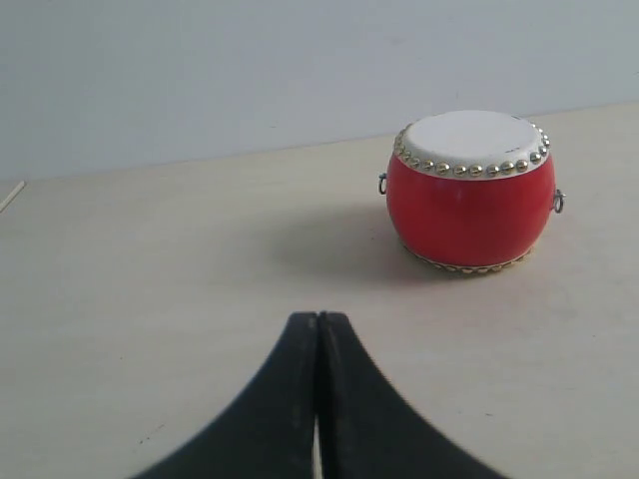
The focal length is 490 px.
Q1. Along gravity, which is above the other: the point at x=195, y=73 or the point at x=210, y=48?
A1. point at x=210, y=48

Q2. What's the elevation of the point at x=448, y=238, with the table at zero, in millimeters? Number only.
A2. 43

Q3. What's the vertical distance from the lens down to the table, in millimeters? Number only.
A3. 275

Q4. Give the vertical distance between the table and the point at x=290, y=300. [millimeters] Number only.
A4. 0

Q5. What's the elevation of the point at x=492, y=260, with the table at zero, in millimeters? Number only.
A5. 20

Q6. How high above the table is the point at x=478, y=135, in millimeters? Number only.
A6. 106

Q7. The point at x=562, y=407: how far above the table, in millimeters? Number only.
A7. 0

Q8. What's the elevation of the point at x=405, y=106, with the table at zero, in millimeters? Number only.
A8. 38

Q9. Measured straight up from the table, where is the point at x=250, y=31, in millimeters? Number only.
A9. 159

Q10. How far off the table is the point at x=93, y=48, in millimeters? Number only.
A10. 160

